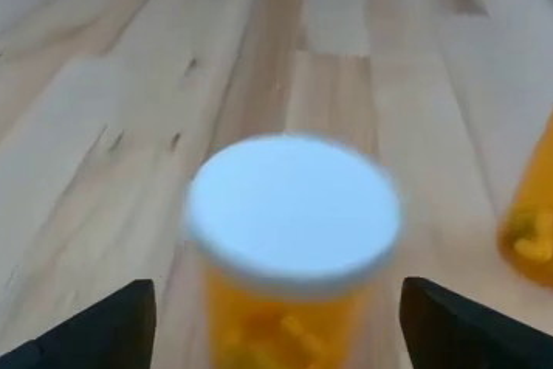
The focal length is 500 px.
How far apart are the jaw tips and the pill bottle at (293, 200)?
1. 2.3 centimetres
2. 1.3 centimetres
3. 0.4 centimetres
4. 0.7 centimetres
1. 2.3 centimetres
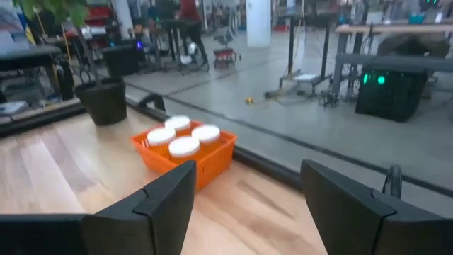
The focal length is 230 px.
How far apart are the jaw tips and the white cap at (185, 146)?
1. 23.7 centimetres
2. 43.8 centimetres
1. 23.7 centimetres
